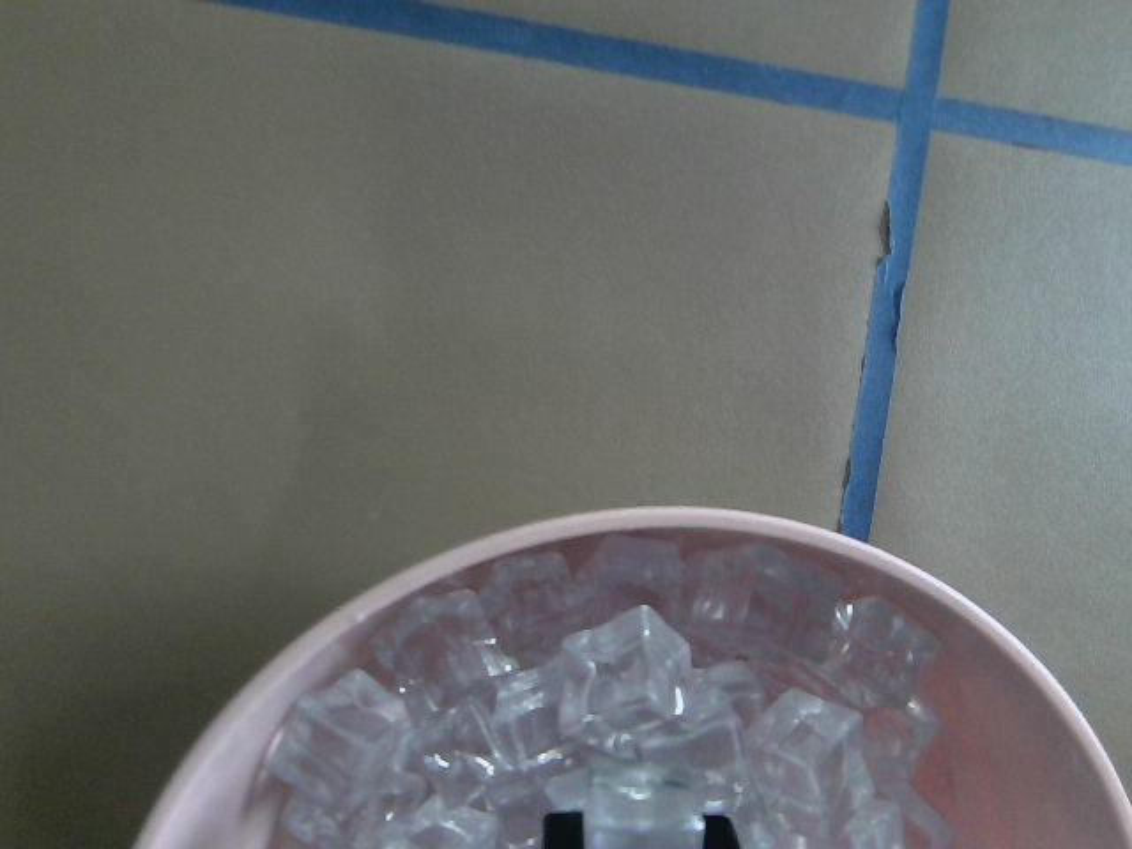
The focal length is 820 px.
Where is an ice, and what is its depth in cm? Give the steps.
Pixel: (627, 667)
Endpoints: (620, 754), (630, 611)
Size in the image = √((630 - 620)² + (754 - 611)²) = 143 px
Physical size ≈ 3.2 cm
Distance from the camera = focal length · physical size / size in the image = 820 · 3.2 / 143 = 18.3 cm
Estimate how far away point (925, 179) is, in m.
0.25
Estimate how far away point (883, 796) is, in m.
0.20
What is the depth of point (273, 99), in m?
0.23
